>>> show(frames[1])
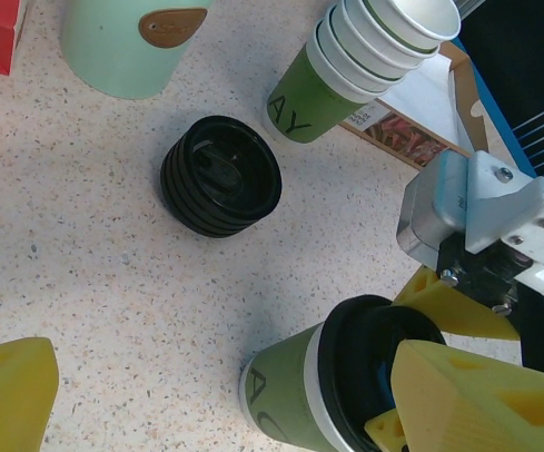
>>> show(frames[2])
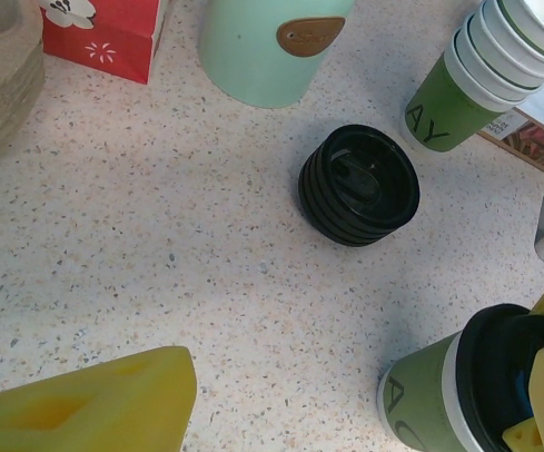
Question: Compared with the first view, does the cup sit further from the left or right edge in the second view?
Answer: Left.

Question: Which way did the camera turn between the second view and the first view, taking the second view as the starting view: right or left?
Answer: Right.

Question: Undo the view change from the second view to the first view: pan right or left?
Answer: Left.

